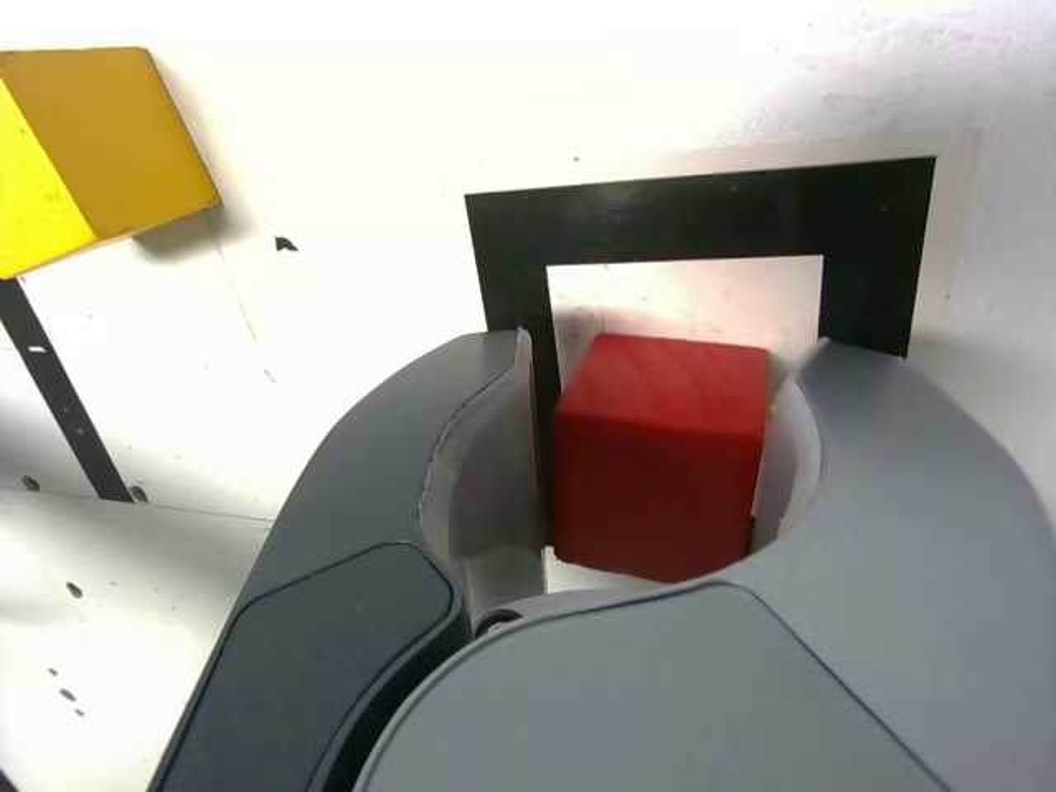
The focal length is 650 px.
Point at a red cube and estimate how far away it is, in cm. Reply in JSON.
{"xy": [662, 416], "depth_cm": 12.4}
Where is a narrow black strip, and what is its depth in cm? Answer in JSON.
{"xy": [101, 479], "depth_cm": 26.0}
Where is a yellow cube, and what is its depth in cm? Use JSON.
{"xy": [101, 164], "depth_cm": 14.6}
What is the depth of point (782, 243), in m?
0.14
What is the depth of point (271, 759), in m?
0.06
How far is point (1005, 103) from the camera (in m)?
0.11
